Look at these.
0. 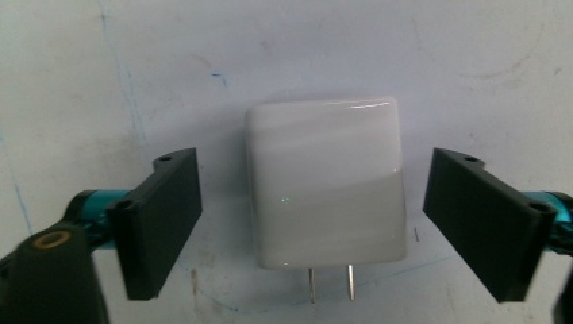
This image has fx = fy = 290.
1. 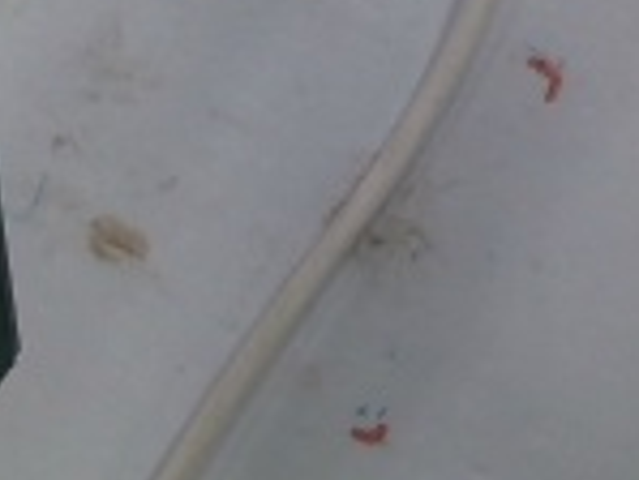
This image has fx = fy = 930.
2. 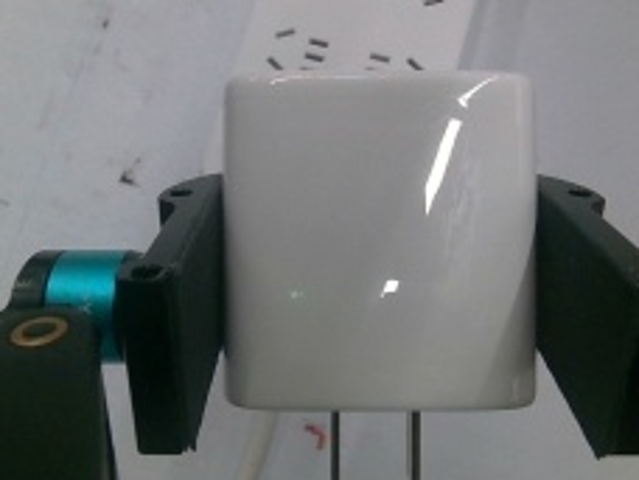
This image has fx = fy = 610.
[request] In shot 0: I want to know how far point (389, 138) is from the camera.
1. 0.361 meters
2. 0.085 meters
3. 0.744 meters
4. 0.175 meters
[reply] 2.
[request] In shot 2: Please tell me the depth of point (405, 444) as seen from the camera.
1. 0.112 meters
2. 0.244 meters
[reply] 2.
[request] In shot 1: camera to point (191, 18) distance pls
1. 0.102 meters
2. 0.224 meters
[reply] 2.
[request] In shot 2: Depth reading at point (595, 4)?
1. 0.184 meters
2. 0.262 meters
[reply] 2.
